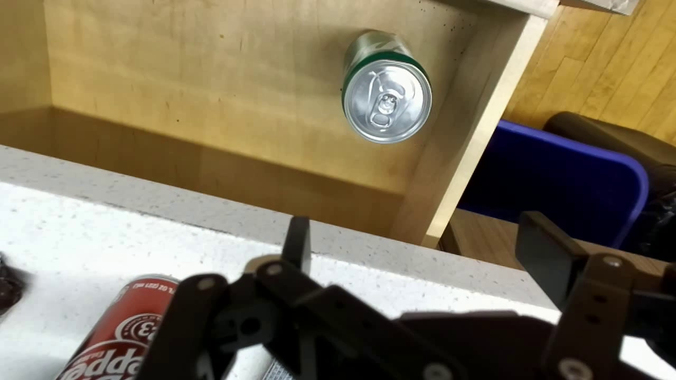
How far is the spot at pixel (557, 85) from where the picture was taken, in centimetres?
100.1 centimetres
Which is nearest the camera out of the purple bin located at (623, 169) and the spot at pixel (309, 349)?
the spot at pixel (309, 349)
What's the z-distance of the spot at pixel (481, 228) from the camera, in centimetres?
36.1 centimetres
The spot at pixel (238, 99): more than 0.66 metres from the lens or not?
no
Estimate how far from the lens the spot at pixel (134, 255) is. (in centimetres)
23.9 centimetres
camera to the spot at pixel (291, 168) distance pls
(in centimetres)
37.5 centimetres
